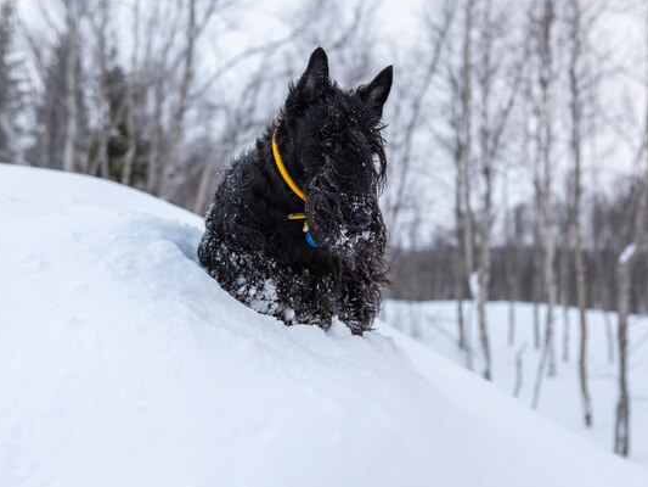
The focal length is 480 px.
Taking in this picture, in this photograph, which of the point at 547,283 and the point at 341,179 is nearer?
the point at 341,179

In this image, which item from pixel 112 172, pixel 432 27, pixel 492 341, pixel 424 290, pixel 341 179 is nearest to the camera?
pixel 341 179

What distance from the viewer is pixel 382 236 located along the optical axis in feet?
9.32

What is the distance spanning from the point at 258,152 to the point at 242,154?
273mm

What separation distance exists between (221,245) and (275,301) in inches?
19.6

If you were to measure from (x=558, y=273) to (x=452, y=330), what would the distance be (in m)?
13.1

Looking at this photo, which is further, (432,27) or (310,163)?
(432,27)

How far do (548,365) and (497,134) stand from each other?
24.5 ft

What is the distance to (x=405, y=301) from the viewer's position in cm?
2449

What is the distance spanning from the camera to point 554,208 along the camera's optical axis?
22279 mm

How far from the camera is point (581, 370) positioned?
9.54 m

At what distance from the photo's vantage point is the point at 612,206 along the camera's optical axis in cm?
2436

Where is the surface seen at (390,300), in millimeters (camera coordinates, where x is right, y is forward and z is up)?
(3217, 22993, -2718)

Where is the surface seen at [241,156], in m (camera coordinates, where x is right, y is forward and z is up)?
(-0.55, 3.18, 0.58)

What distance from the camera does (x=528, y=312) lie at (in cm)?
2219

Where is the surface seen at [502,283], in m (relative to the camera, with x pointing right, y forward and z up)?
(15.21, 40.50, -3.36)

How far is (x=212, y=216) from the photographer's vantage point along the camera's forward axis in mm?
3008

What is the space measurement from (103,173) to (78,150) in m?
0.81

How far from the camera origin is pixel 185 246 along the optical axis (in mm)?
3202

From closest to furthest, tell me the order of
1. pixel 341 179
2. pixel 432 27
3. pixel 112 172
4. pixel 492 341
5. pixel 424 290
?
pixel 341 179 < pixel 432 27 < pixel 112 172 < pixel 492 341 < pixel 424 290

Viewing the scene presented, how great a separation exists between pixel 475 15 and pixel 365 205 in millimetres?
10249

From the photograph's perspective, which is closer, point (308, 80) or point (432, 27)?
point (308, 80)

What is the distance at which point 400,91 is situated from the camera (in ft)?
48.4
